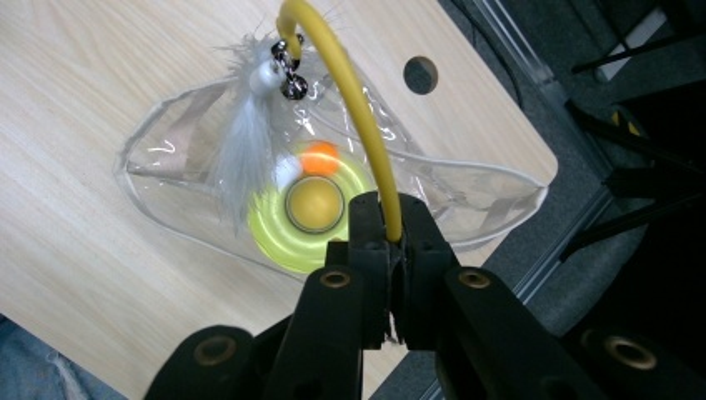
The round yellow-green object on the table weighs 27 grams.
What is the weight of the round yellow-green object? It weighs 27 grams.
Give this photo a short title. Gripper over a clear pouch
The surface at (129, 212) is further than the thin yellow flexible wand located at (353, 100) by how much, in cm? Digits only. 31.4
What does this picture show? A black gripper holds a curved yellow cord with a fluffy pale tassel and small metal bells, above a clear pouch and a round yellow-green object on a light wooden table.
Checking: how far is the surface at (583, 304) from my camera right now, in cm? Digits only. 142.5
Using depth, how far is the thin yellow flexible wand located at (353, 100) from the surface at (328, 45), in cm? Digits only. 1.1
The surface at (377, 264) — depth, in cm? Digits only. 8.3
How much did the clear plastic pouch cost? The photo doesn't show what the pouch cost, so I can't tell.
